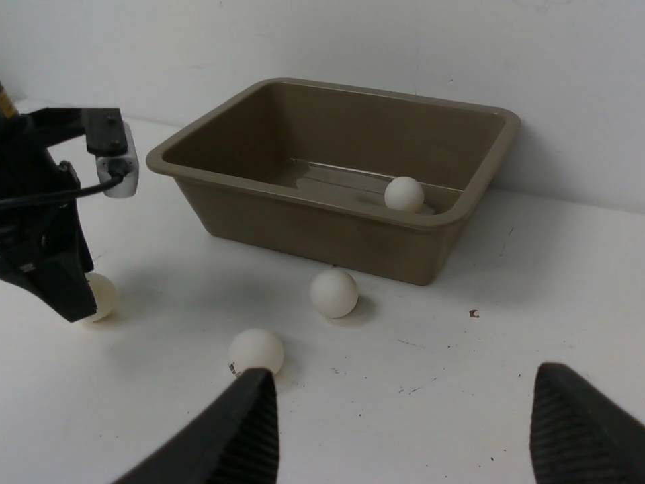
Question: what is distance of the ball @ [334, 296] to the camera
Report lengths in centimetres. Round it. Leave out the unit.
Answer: 50

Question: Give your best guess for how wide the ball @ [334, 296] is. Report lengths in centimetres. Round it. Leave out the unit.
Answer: 4

